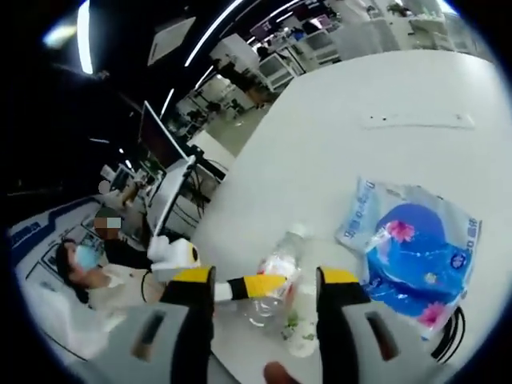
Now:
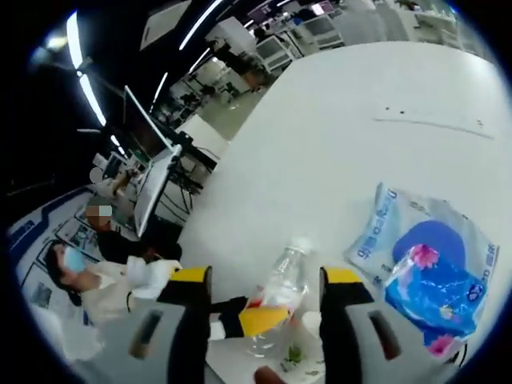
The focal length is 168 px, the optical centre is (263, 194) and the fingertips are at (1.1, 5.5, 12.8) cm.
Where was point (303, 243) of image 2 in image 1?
[300, 228]
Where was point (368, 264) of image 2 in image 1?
[354, 242]
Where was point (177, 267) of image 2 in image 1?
[194, 248]
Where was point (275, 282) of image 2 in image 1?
[276, 258]
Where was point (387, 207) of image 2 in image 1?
[367, 196]
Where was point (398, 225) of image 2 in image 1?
[378, 209]
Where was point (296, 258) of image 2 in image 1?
[294, 239]
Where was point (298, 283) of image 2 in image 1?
[296, 260]
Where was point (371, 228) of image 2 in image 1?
[354, 212]
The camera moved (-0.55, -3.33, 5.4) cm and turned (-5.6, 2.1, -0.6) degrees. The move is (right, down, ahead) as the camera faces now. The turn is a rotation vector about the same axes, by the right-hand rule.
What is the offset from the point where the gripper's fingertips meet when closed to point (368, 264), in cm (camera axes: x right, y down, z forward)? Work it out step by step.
In image 1: (354, 242)
Lens distortion: too large to triangulate
Estimated depth ≈ 15.3 cm
Right of the camera ≈ 12.0 cm
Down from the camera ≈ 8.0 cm
From the fingertips = (right, down, depth) − fingertips = (12.0, 8.0, 15.3) − (1.1, 5.5, 12.8) = (10.9, 2.5, 2.5) cm
Is that point where the fingertips would close? no
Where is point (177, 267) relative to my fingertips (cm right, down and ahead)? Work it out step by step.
In image 1: (194, 248)
Lens distortion: too large to triangulate
Estimated depth ≈ 17.7 cm
Right of the camera ≈ -10.9 cm
Down from the camera ≈ 9.2 cm
From the fingertips = (right, down, depth) − fingertips = (-10.9, 9.2, 17.7) − (1.1, 5.5, 12.8) = (-12.0, 3.7, 4.9) cm
Is that point where the fingertips would close? no
